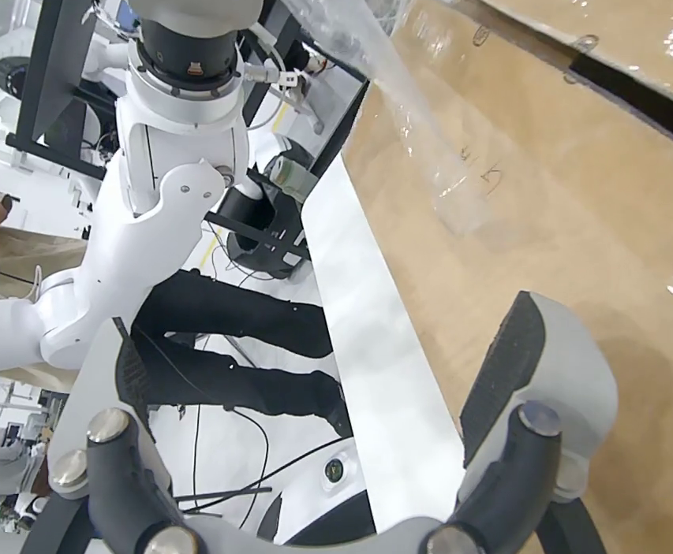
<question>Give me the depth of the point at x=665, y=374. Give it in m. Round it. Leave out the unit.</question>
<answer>0.11</answer>
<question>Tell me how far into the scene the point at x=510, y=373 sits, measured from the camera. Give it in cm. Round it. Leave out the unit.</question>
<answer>8</answer>
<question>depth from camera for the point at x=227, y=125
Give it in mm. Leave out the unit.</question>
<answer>301</answer>
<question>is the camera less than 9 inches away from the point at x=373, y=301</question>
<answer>No</answer>
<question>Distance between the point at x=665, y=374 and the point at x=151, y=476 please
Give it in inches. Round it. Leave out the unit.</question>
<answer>5</answer>
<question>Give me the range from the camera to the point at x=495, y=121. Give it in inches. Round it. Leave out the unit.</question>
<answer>7</answer>
